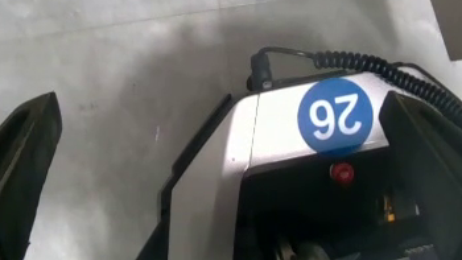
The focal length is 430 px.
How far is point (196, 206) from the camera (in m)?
0.540
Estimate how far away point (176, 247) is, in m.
0.551
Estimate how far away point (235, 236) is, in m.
0.542
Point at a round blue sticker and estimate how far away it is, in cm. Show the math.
Pixel: (334, 108)
Endpoints: (335, 79), (335, 151)
Span in the image = 151 - 79 = 72 px
Actual span ~ 8.8 cm
Distance = focal length * actual span / span in the image = 430 * 8.8 / 72 = 52.6 cm
